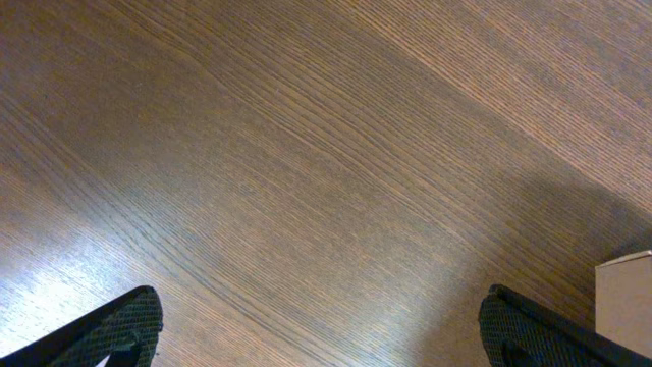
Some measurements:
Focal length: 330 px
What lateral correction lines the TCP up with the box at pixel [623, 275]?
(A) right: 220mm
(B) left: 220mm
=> A
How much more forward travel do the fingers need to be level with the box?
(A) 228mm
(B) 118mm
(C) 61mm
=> B
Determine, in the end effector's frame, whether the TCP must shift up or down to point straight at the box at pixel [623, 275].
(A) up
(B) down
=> B
